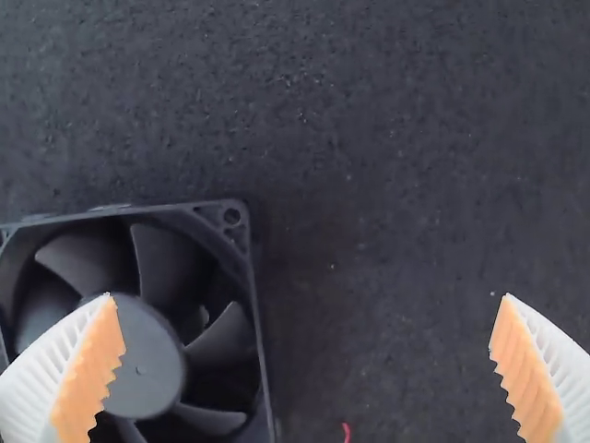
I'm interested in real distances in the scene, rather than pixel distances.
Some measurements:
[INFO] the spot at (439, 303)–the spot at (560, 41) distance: 11.6 centimeters
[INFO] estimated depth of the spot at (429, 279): 17.4 centimeters
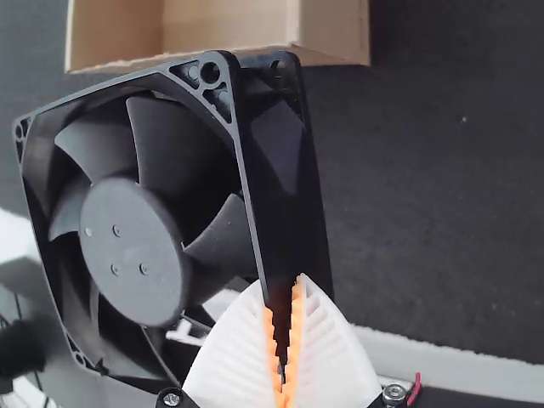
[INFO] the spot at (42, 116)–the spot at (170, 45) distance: 19.0 centimeters
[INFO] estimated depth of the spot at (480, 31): 21.7 centimeters
